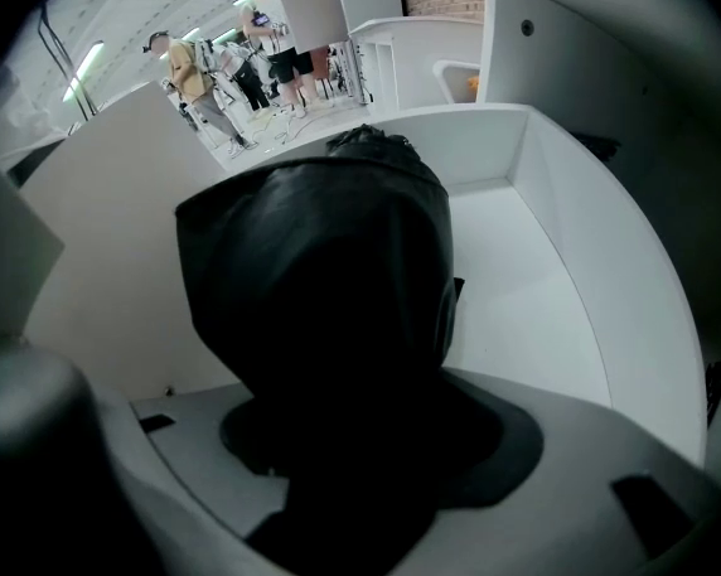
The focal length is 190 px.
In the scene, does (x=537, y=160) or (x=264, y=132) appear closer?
(x=537, y=160)

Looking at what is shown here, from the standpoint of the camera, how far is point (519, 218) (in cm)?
14.1

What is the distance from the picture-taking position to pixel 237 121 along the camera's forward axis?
187.6cm

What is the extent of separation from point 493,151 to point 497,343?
17.3 cm

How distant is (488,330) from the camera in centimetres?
12.0

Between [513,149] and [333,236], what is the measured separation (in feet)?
0.664

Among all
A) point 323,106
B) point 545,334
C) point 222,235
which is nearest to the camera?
point 222,235

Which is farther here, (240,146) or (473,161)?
(240,146)

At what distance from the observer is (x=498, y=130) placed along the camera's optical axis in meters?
0.110

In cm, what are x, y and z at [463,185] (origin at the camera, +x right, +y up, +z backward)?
(10.6, 10.7, -16.6)

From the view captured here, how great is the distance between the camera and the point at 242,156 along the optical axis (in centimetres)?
158.4

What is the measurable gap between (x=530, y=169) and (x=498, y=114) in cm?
6.2

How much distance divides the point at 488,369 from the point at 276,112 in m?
3.306

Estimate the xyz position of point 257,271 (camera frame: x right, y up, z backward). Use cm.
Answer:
(-3.7, 0.6, -6.5)

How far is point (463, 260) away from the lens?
14.4 centimetres

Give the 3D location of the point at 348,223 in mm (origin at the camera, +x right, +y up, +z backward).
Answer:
(-5, 23, -67)

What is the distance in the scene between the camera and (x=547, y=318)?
4.28 inches

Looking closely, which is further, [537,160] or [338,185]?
[537,160]

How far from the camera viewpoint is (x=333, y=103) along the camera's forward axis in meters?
1.621

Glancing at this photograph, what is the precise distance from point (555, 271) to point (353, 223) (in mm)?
177

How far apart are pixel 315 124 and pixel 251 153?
0.713 meters

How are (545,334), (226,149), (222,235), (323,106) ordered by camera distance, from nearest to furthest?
1. (222,235)
2. (545,334)
3. (323,106)
4. (226,149)

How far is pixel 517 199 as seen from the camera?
14.8 centimetres
